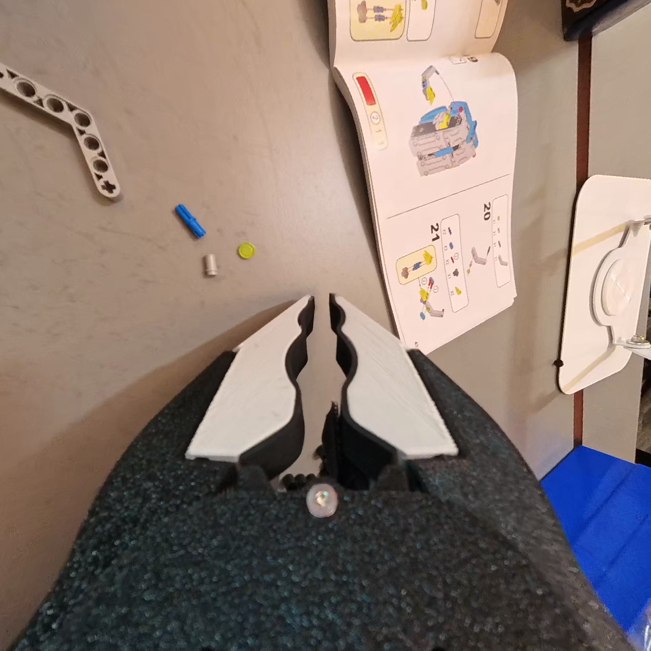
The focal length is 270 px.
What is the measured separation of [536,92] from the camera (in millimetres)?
214

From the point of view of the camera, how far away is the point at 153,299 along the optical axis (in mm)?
130

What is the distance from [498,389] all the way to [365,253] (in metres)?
0.192

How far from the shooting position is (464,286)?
21.3 centimetres

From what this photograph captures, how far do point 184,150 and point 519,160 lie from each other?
0.245 metres

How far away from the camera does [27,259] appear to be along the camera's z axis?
0.360 feet

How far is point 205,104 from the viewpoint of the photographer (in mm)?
126

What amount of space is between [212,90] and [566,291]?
342mm

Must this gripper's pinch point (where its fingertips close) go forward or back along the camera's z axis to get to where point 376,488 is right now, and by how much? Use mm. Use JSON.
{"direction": "back", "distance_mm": 96}

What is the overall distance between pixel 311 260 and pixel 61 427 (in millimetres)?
144

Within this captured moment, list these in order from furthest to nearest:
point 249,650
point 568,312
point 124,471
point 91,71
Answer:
point 568,312 → point 91,71 → point 124,471 → point 249,650

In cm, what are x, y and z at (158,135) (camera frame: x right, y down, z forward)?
(-7.4, -8.4, 12.1)

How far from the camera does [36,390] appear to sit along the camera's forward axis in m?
0.117

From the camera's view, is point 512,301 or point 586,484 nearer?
point 512,301

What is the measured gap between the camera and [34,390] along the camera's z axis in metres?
0.117

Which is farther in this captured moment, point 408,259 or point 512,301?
point 512,301

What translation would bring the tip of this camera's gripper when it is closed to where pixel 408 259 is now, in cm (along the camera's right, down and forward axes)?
(5.7, -2.9, 3.2)

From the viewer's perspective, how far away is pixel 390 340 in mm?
99

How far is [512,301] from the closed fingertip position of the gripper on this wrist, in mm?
188

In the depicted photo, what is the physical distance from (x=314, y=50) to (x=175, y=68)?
0.071 meters

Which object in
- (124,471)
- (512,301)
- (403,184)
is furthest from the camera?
(512,301)

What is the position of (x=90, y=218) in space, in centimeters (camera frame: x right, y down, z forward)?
(-10.0, -4.6, 11.6)

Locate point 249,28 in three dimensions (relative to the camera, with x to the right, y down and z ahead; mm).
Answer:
(-36, -140, 129)

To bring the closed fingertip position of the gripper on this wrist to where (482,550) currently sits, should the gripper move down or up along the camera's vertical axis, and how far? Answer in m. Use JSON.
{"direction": "down", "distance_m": 0.052}

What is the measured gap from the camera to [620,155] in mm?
279

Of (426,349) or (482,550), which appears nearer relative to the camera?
(482,550)

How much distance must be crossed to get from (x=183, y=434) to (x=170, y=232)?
0.332 ft
